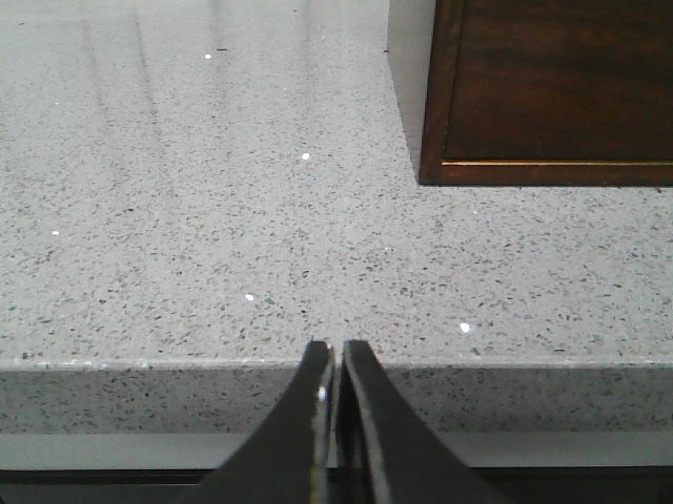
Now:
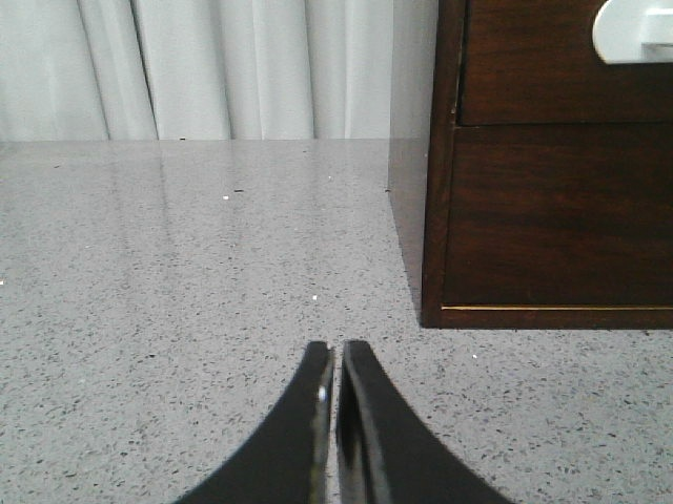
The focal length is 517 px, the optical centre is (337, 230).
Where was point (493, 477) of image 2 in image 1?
[491, 323]
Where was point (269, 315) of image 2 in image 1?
[257, 172]
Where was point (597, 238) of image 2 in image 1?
[622, 82]
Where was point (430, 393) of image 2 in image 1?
[427, 246]
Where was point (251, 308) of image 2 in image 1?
[237, 165]
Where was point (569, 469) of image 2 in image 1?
[570, 317]
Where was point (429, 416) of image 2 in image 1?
[425, 267]
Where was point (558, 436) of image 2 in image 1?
[561, 286]
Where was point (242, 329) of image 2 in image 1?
[227, 185]
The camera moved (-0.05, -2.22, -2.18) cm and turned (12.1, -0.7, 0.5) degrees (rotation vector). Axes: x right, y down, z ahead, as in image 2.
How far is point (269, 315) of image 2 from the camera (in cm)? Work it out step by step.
Match in image 1: (257, 172)
Lens distortion: small
Corrected for the turn = (257, 172) rotated by (-12.1, 0.7, -0.5) degrees = (264, 282)
Parallax in y = 282 - 315 = -33 px
Pixels from centre = 282 - 230 = 52 px
Depth = (focal length × move down - pixels from centre × move ahead) / parallax = (517 × (-2.22) - 52 × (-2.18)) / (-33) = (-1147.74 - (-113.36)) / (-33) = -1034.38 / (-33) = 31.3 cm
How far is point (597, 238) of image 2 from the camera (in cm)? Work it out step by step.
Match in image 1: (622, 82)
Lens distortion: small
Corrected for the turn = (622, 82) rotated by (-12.1, 0.7, -0.5) degrees = (619, 192)
Parallax in y = 192 - 238 = -46 px
Pixels from centre = 192 - 230 = -38 px
Depth = (focal length × move down - pixels from centre × move ahead) / parallax = (517 × (-2.22) - (-38) × (-2.18)) / (-46) = (-1147.74 - 82.84) / (-46) = -1230.58 / (-46) = 26.8 cm
